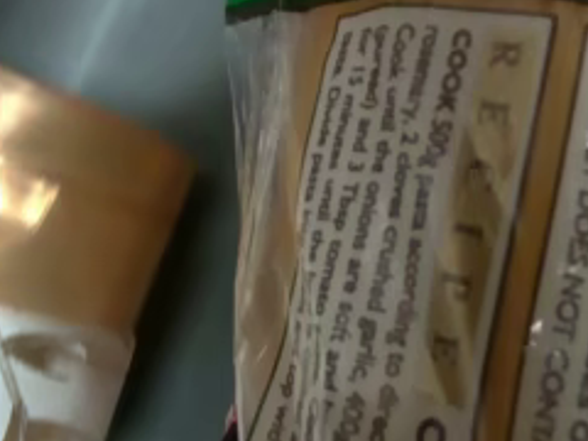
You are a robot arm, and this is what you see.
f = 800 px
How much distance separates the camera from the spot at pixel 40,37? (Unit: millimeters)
Roughly 137 mm.
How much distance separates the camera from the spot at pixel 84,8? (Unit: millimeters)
Roughly 140 mm.
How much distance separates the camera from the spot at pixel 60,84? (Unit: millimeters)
Roughly 140 mm.
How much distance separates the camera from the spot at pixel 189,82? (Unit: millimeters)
Roughly 135 mm.
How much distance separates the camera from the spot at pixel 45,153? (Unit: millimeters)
Roughly 98 mm.
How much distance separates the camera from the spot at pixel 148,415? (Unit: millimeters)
Roughly 132 mm.
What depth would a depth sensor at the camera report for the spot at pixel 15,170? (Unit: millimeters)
97 mm.
